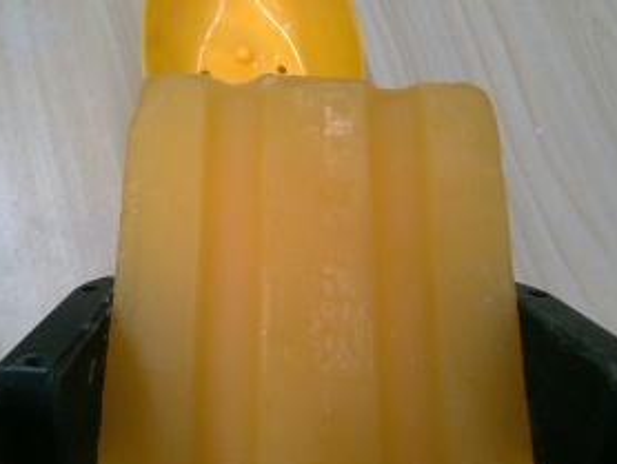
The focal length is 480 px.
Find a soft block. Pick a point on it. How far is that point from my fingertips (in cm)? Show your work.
Where the fingertips would meet: pixel (294, 294), depth ≈ 11.2 cm
Soft block: pixel (309, 323), depth ≈ 7.6 cm
Forward = object depth − fingertip depth = 7.6 − 11.2 = -3.6 cm
Right of the fingertips ≈ 0.0 cm
Down from the fingertips ≈ 0.2 cm
Distance = √(forward² + right² + down²) = √((-3.6)² + 0.0² + 0.2²) = 3.6 cm
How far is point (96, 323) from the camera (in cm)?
7.6
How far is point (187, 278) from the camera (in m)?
0.08
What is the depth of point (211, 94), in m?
0.09
